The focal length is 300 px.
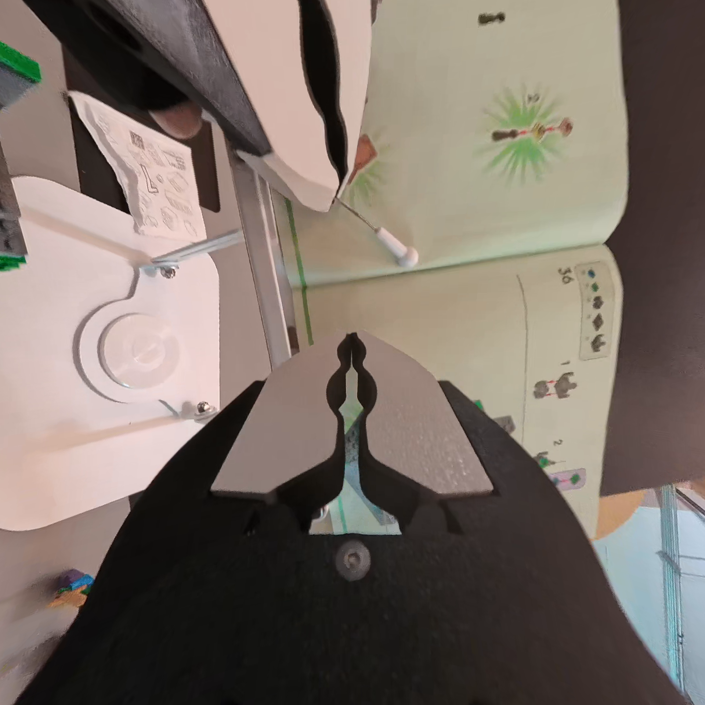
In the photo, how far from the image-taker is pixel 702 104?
153 millimetres

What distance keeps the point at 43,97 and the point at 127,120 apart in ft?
0.180

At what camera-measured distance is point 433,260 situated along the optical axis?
155mm

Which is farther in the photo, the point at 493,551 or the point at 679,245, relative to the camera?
the point at 679,245

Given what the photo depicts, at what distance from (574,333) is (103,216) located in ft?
1.109

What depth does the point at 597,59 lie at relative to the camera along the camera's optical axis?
0.462 ft

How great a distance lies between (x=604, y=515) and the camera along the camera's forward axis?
20.5 centimetres

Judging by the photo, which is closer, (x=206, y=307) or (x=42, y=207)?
(x=42, y=207)

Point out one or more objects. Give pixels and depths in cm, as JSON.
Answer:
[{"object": "booklet", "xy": [477, 198], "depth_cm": 14.4}, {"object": "green build", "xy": [15, 76], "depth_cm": 14.2}, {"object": "printed paper bag", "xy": [160, 183], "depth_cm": 27.1}]

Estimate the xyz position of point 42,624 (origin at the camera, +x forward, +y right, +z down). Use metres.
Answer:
(0.185, -0.194, 0.170)

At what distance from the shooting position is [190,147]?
0.310 metres

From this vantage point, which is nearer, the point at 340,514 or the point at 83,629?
the point at 83,629

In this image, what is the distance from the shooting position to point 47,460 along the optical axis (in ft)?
0.622

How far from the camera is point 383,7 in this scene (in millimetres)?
136

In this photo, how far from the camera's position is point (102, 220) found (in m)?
0.227

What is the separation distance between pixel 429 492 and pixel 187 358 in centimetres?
28.3

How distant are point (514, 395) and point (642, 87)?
16.9 cm

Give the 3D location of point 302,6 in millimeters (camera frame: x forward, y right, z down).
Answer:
(79, -14, -93)
